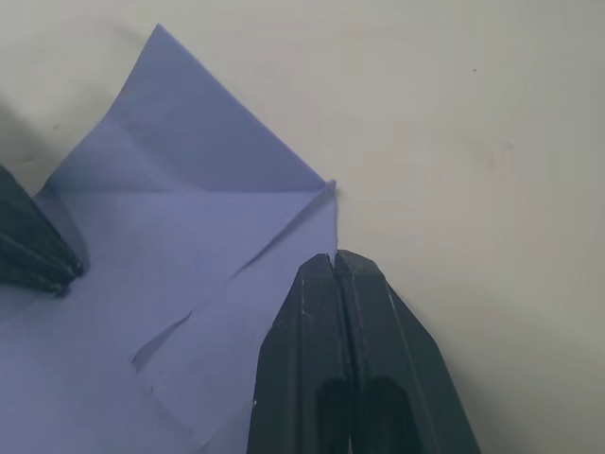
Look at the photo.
[request] How far away from the viewer does the spot at pixel <218, 274> sit?
[reply] Around 106 millimeters
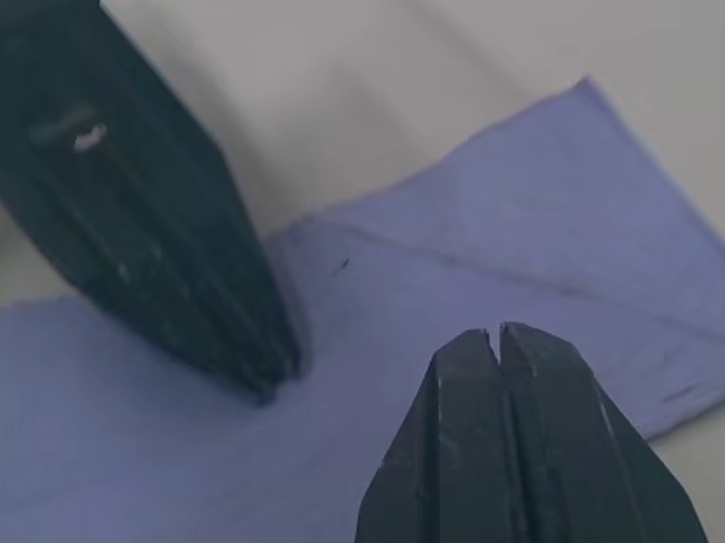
[request] How far away from the viewer does the spot at pixel <311, 182> sit?
[reply] Around 145 millimeters
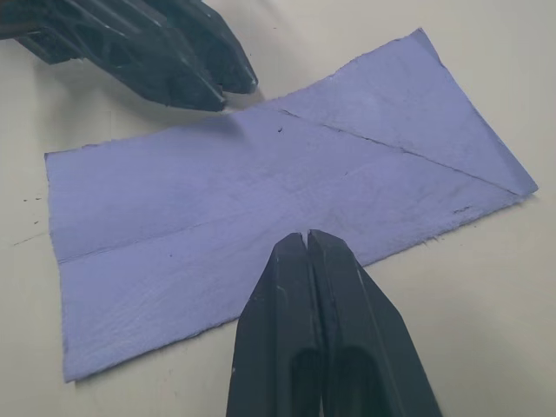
[request] How far away from the viewer does the spot at pixel <64, 26> sit?
[reply] Around 109 millimeters
